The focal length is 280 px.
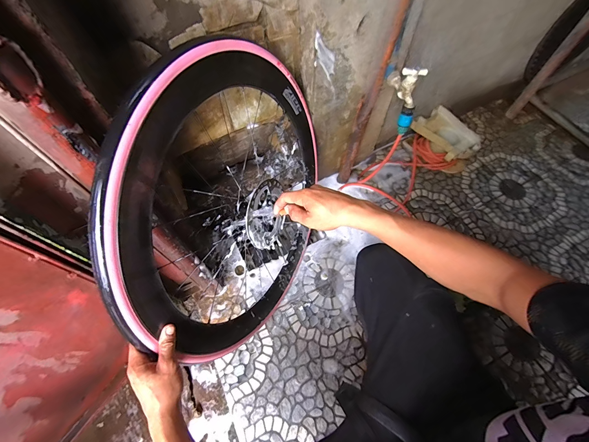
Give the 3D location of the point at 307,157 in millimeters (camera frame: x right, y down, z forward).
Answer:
(39, -187, 813)

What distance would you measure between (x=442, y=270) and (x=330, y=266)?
1.669 feet

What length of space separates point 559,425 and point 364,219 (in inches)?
11.42

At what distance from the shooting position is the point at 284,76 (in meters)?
0.625

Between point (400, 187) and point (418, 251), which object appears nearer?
point (418, 251)

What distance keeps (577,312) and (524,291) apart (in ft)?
0.183

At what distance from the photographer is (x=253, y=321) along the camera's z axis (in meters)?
0.699

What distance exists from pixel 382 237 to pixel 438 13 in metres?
0.748

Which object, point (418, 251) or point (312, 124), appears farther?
point (312, 124)

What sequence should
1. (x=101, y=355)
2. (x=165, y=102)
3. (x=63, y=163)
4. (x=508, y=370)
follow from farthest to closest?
(x=508, y=370), (x=101, y=355), (x=165, y=102), (x=63, y=163)

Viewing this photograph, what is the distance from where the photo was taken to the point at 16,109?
257mm

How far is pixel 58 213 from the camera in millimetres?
443

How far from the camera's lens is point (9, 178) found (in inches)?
14.25

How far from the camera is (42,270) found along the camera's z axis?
40.9 cm

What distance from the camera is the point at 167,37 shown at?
52.8 centimetres

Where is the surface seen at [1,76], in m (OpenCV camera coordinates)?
(-0.250, -0.124, 0.235)

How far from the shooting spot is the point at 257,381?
2.422ft

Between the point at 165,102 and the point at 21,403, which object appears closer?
the point at 165,102

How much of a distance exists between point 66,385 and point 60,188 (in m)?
0.448

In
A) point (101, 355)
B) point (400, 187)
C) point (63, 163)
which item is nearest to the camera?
point (63, 163)

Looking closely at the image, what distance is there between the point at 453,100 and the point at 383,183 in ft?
1.620

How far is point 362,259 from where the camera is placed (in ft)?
1.987

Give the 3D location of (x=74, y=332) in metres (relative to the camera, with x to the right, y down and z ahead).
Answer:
(-0.421, 0.212, 0.526)
